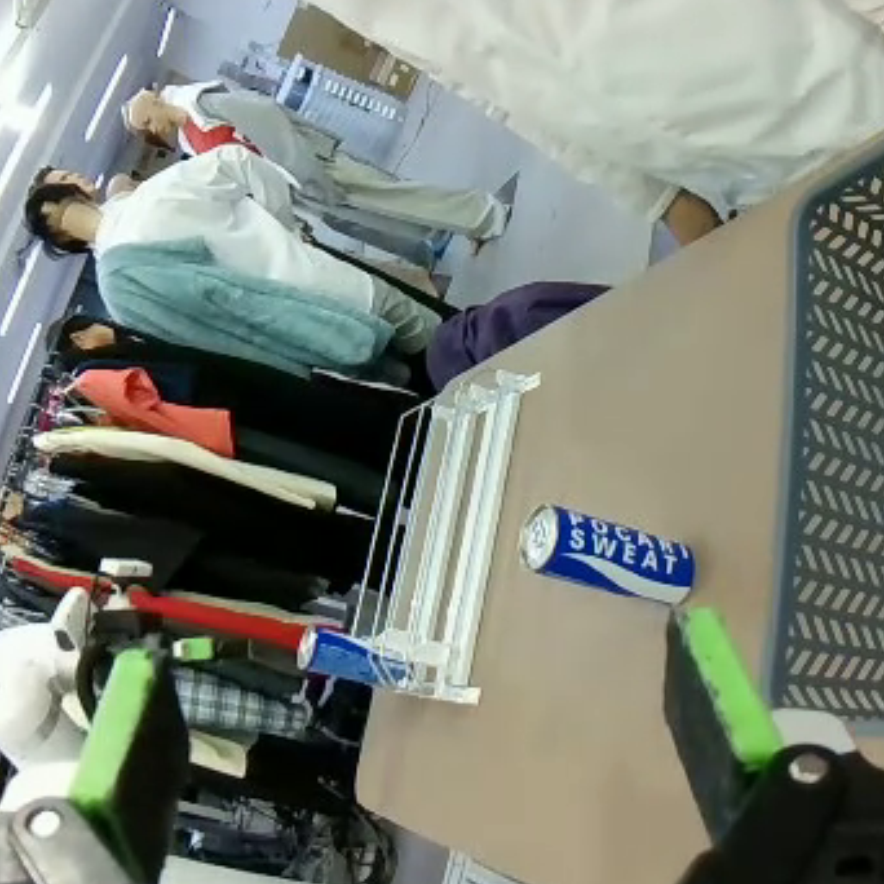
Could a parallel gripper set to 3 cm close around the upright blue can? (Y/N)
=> N
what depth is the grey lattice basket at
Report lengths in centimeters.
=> 47.6
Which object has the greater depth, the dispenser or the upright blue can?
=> dispenser
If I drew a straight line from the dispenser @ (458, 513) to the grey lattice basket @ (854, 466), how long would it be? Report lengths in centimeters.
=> 70.1
